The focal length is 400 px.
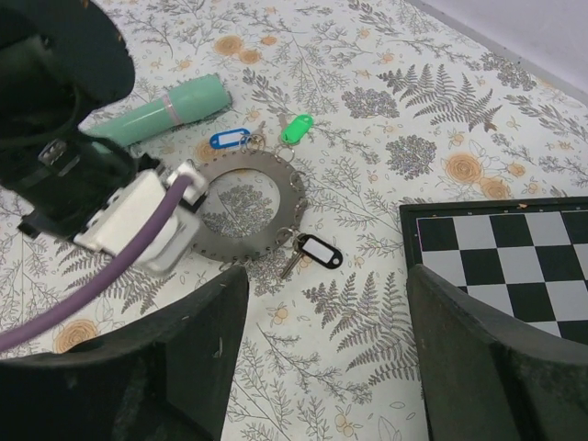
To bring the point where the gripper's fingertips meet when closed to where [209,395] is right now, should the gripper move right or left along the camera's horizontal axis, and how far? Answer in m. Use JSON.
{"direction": "left", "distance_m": 0.034}

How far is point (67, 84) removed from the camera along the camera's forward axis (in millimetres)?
206

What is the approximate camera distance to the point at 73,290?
411 millimetres

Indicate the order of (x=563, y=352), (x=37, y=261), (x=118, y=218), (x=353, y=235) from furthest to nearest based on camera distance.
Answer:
(x=37, y=261), (x=353, y=235), (x=118, y=218), (x=563, y=352)

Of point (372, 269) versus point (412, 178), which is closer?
point (372, 269)

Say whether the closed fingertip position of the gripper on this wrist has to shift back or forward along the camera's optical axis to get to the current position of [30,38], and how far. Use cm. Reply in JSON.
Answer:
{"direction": "forward", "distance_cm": 4.4}

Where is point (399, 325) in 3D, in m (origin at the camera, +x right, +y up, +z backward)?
(0.097, -0.097, -0.356)

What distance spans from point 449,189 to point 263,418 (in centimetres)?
29.1

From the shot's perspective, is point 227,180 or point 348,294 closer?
point 348,294

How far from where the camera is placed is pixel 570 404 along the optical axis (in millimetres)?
48

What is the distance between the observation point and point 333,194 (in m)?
0.430

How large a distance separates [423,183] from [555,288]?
165 mm

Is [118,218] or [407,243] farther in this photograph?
[407,243]

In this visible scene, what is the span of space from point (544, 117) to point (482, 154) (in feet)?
0.328

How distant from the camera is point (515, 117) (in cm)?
45.4

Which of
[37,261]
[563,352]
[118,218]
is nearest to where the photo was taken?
[563,352]

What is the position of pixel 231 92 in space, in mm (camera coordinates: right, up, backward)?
(-79, 164, -518)

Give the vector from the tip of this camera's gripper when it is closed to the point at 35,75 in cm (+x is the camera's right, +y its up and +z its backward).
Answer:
(-13.8, 9.0, -5.5)

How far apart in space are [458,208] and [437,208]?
21 millimetres

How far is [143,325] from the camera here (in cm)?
9.3

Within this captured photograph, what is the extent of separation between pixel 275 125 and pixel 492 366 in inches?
17.46

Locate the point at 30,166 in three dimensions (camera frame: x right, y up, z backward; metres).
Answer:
(-0.157, 0.032, -0.252)

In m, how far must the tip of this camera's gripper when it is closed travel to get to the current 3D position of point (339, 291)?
0.237

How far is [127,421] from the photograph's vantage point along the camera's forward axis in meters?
0.065

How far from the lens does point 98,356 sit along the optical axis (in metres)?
0.068

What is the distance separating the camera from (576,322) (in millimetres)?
319

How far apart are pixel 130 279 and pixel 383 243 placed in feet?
0.837
